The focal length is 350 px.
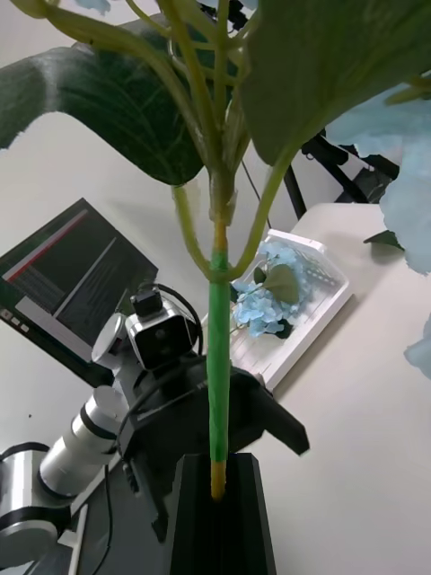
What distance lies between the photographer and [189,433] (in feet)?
0.845

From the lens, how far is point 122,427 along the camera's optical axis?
0.278 meters

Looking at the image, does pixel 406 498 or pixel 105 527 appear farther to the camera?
pixel 105 527

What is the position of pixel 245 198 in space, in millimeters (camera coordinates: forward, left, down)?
(2238, -219, -575)

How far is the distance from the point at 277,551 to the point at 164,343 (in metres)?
0.404

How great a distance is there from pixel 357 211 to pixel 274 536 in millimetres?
689

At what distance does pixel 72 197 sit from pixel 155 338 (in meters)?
2.170

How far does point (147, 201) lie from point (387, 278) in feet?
6.205

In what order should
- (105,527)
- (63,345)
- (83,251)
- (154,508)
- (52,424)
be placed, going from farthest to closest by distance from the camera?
(105,527), (52,424), (83,251), (63,345), (154,508)

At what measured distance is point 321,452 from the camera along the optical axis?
52.3 centimetres

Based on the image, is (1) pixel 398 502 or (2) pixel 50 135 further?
(2) pixel 50 135

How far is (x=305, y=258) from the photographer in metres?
0.770

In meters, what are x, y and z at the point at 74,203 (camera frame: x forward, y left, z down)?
(2.214, 0.856, -0.537)

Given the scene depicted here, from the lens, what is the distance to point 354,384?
550 millimetres

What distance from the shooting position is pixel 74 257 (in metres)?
1.908

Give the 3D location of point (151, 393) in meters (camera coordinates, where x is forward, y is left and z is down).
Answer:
(0.275, 0.047, 0.081)

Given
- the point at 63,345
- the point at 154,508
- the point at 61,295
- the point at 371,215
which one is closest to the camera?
the point at 154,508

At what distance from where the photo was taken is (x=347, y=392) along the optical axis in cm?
55.0

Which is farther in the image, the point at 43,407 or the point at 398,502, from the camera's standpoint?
the point at 43,407

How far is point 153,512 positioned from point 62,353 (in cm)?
132.1

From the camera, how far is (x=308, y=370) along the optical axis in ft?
2.140

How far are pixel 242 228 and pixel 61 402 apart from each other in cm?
160.8

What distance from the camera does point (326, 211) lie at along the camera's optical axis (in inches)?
38.21
